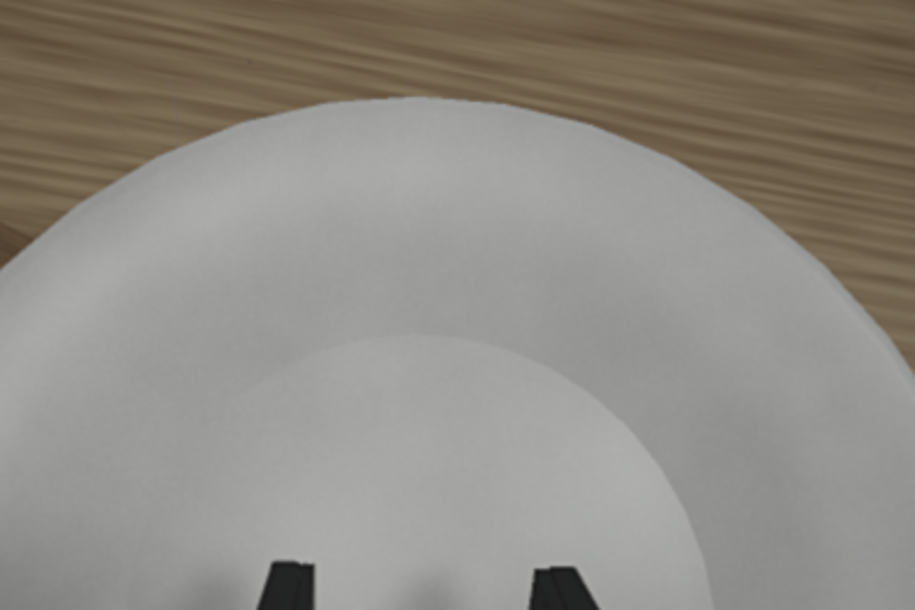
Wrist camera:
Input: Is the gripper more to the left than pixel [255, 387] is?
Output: no
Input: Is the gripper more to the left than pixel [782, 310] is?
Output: yes
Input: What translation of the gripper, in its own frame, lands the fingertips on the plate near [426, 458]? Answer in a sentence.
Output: Relative to the jaws and in their own frame, the plate is 0.003 m right, 0.003 m up and 0.034 m forward.
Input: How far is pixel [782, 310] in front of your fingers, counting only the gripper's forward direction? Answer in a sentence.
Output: Moving straight along its axis, the tool tip reaches the level of pixel [782, 310] after 0.039 m.
